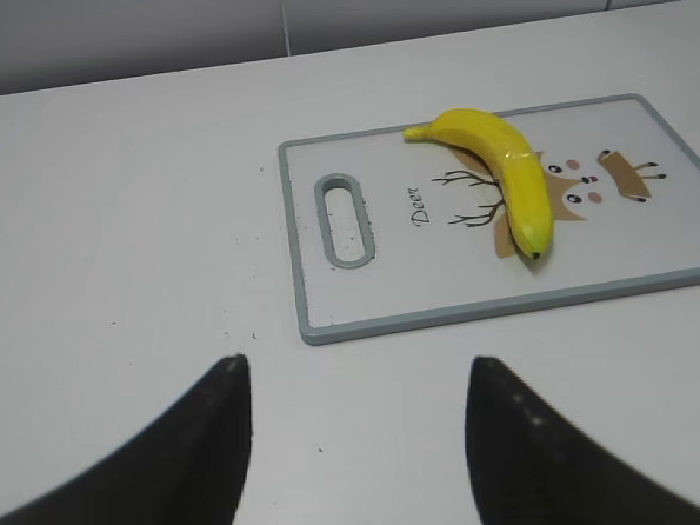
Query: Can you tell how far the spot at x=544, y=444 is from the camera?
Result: 8.5 centimeters
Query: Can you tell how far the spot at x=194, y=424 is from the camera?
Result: 9.0 centimeters
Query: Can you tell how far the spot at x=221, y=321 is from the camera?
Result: 43.6 centimeters
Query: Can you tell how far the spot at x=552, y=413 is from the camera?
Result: 9.5 centimeters
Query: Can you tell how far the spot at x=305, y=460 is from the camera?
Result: 36.5 centimeters
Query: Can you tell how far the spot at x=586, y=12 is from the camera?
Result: 73.0 centimeters
